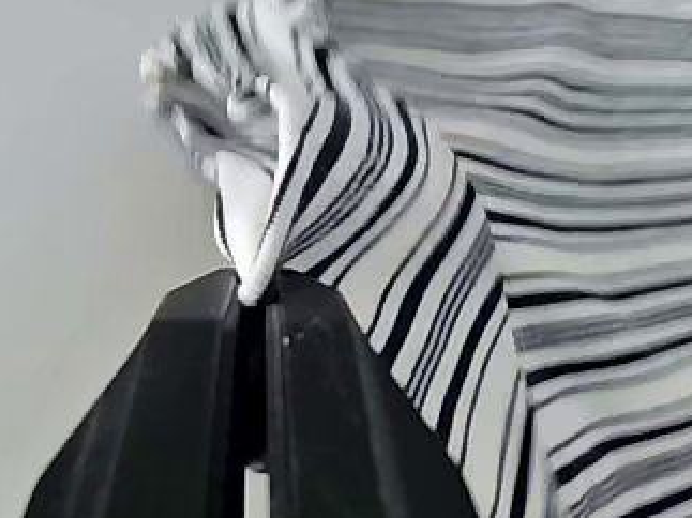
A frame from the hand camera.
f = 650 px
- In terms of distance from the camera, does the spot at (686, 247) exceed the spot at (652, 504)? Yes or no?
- yes
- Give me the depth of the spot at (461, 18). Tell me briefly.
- About 239 millimeters.
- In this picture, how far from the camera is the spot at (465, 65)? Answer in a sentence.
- I'd say 229 millimeters.
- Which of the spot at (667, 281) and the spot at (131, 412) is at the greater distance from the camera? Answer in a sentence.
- The spot at (667, 281) is more distant.
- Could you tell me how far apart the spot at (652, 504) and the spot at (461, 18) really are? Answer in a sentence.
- They're about 168 millimeters apart.
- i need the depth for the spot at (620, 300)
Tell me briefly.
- 220 millimeters from the camera.
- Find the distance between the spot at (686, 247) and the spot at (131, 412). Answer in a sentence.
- I'd say 236 millimeters.
